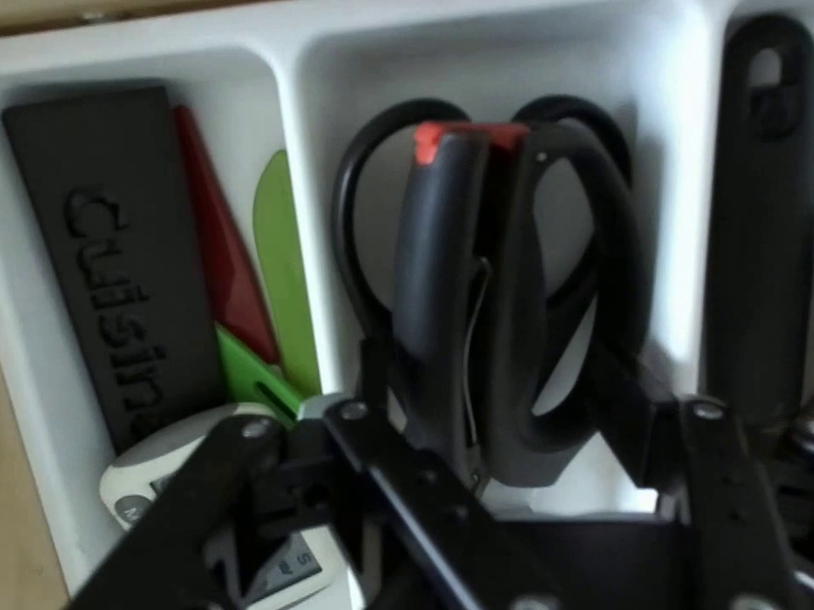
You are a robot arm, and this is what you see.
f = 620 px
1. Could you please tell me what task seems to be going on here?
Reaching for a tool in a drawer organizer
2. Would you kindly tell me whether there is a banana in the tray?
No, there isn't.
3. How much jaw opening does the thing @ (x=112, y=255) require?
4.4 centimeters or so.
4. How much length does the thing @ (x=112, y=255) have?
10.4 centimeters end to end.
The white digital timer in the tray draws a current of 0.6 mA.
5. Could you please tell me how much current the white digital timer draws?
The white digital timer draws a current of 0.6 mA.
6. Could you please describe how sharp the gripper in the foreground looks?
Slightly blurry
